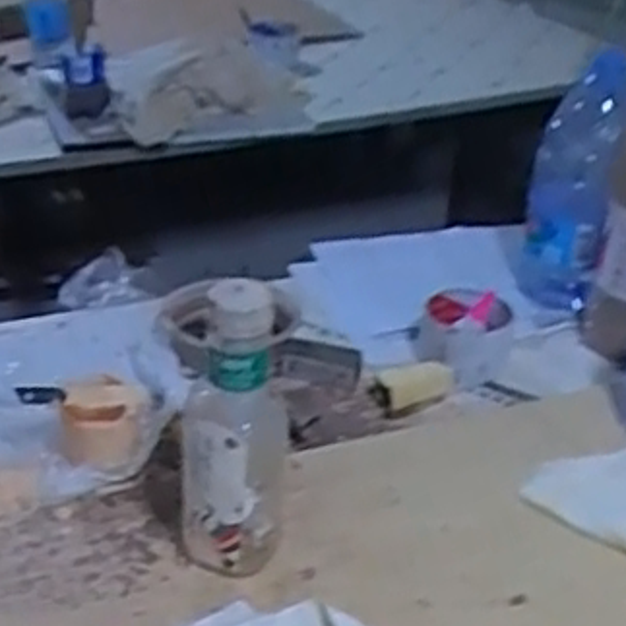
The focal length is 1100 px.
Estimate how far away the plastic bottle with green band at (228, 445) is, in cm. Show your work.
Opposite edges: (234, 278), (234, 575)
Actual size: about 19.3 cm
Size in the image = 575 - 278 = 297 px
Distance from the camera = focal length * actual size / size in the image = 1100 * 19.3 / 297 = 71.5 cm
